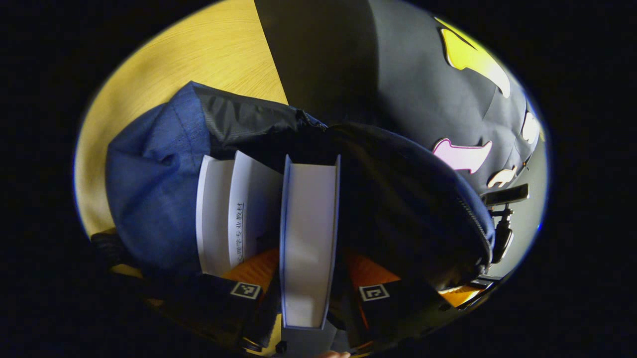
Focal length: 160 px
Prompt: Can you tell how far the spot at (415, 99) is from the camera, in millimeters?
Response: 234mm.

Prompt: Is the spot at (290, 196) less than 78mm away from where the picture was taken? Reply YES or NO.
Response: NO.

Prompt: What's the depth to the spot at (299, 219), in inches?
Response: 3.9in.

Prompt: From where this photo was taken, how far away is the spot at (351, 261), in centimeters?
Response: 11.3cm.

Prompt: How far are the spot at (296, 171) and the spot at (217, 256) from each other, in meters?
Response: 0.106m.

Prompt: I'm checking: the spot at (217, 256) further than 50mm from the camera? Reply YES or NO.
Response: YES.

